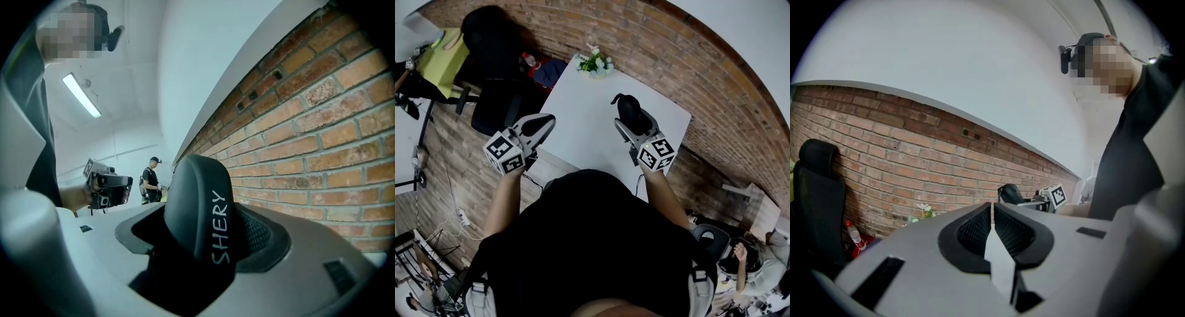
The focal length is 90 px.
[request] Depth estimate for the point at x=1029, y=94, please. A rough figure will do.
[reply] 545 mm
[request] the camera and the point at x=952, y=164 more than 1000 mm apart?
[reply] nope
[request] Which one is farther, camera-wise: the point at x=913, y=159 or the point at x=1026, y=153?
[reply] the point at x=1026, y=153
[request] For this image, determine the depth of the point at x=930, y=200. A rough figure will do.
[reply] 465 mm
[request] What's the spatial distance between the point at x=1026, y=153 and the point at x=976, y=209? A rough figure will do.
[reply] 775 mm
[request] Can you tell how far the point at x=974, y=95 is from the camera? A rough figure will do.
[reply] 379 mm
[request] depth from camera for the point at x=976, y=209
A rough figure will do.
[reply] 92 mm
